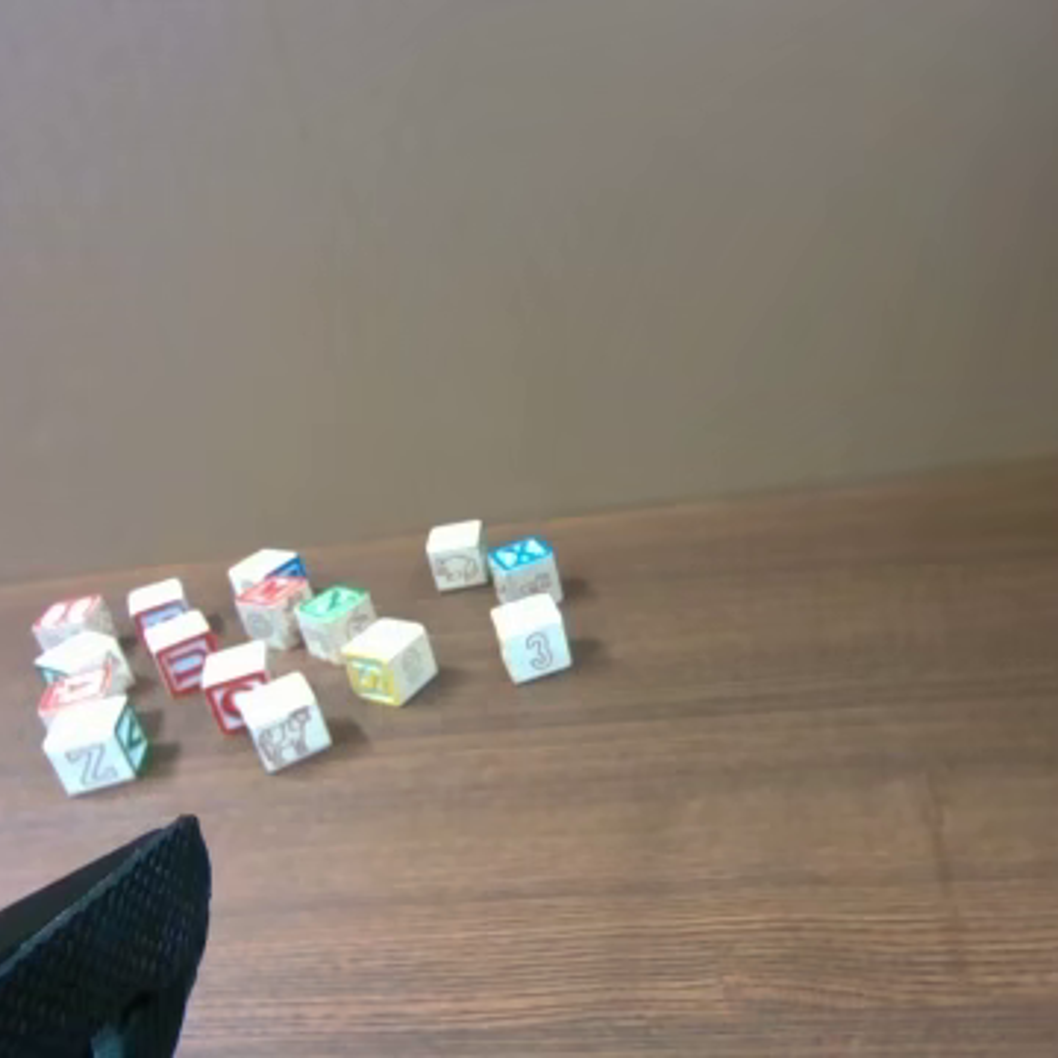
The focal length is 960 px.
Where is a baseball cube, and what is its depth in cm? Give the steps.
Location: (386, 656)
Edge pixels: (355, 691), (424, 632)
Apparent size = √((424 - 355)² + (691 - 632)²) = 91 px
Physical size ≈ 4.5 cm
Distance from the camera = focal length × physical size / apparent size = 960 × 4.5 / 91 = 47.5 cm
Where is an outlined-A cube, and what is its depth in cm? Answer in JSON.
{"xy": [183, 642], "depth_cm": 50.0}
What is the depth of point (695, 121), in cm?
54.4
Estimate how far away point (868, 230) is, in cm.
56.9
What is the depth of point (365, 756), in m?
0.435
